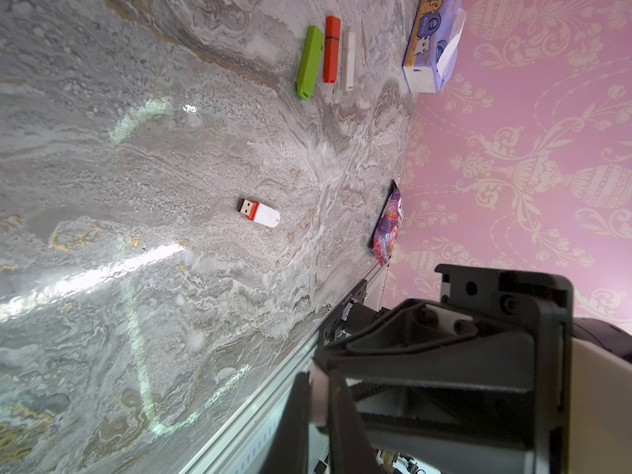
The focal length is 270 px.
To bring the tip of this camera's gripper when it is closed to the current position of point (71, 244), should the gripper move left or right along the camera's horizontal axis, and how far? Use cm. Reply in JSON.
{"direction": "left", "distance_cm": 13.1}

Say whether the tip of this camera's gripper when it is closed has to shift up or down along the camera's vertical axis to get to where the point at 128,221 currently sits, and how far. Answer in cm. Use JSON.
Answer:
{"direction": "up", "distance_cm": 5.8}

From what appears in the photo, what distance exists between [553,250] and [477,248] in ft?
0.490

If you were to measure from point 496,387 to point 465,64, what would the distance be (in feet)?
2.281

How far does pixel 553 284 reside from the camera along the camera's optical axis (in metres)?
0.111

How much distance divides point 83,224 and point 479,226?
2.462 feet

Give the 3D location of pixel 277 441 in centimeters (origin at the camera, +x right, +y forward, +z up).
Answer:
(-0.9, 6.5, -4.6)

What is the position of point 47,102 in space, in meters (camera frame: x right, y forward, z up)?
(-0.121, 0.120, 0.057)

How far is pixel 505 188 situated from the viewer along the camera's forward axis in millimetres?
613

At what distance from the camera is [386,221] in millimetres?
592

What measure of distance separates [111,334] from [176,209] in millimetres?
85

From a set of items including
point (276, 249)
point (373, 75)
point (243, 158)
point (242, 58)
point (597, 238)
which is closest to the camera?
point (242, 58)

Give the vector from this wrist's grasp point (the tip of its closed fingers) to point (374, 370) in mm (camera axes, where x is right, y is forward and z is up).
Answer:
(20, 1, 4)

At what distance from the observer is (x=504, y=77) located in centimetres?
55.7

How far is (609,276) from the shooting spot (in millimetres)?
559

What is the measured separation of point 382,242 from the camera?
1.935 feet

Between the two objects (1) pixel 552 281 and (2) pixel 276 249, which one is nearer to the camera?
(1) pixel 552 281

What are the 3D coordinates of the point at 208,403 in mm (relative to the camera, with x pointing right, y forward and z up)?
(-111, 278, -161)

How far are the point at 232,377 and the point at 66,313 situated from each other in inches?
7.40

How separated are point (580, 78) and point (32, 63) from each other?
0.770 meters

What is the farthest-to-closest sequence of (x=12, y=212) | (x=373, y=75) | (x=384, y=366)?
1. (x=373, y=75)
2. (x=12, y=212)
3. (x=384, y=366)

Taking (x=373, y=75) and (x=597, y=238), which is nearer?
(x=373, y=75)

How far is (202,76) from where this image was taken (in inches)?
6.91

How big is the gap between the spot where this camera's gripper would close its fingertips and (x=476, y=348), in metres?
0.060

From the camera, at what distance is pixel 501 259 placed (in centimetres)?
66.0

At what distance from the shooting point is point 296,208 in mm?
312

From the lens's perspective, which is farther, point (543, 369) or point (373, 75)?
point (373, 75)
